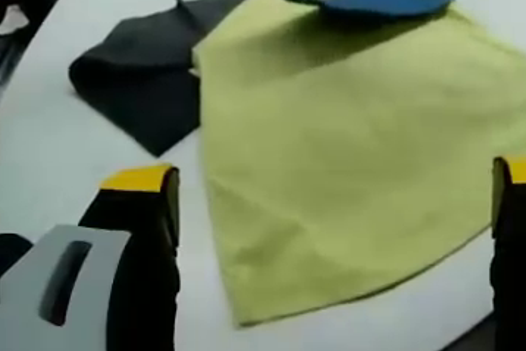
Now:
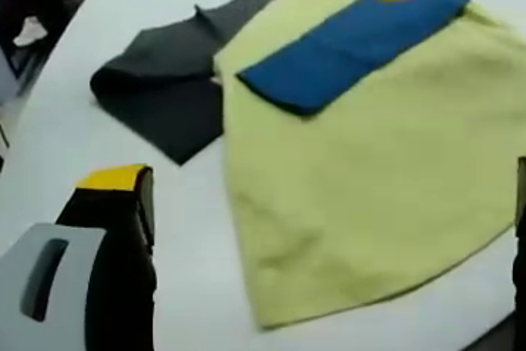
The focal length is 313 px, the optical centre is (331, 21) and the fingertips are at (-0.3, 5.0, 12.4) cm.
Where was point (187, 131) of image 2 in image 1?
[164, 123]
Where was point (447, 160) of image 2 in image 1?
[422, 159]
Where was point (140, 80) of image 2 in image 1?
[119, 70]
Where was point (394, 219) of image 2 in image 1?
[371, 216]
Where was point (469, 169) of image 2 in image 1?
[444, 168]
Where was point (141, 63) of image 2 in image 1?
[121, 53]
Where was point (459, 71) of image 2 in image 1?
[434, 69]
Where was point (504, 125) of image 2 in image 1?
[480, 126]
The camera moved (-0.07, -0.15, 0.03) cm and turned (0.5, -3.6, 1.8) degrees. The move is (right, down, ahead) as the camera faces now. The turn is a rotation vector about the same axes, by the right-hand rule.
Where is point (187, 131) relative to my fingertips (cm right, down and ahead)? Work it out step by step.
In image 1: (164, 123)
Lens distortion: too large to triangulate
Estimated depth: about 22.9 cm
Right of the camera: about -12.0 cm
Down from the camera: about 9.1 cm
From the fingertips = (right, down, depth) - fingertips = (-12.0, 9.1, 22.9) - (-0.3, 5.0, 12.4) = (-11.7, 4.1, 10.5) cm
Between the fingers? no
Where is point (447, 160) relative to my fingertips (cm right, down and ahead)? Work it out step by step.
In image 1: (422, 159)
Lens distortion: too large to triangulate
Estimated depth: about 20.0 cm
Right of the camera: about 8.4 cm
Down from the camera: about 10.1 cm
From the fingertips = (right, down, depth) - fingertips = (8.4, 10.1, 20.0) - (-0.3, 5.0, 12.4) = (8.7, 5.1, 7.6) cm
Between the fingers? no
